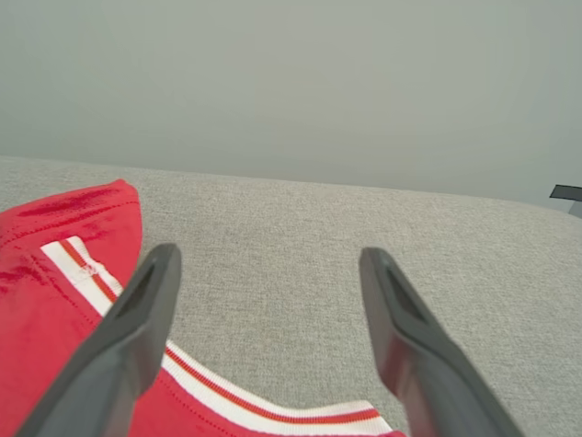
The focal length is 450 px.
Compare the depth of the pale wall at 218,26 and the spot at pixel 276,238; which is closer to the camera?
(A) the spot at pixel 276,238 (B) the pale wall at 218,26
A
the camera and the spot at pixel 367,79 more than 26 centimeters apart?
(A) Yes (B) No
A
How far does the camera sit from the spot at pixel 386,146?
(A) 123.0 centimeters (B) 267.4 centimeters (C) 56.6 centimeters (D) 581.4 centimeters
C
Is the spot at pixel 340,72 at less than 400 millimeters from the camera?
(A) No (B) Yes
A
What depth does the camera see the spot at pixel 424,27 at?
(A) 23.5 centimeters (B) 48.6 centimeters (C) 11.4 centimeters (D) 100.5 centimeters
B
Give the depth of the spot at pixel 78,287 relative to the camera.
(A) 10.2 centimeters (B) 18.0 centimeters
B
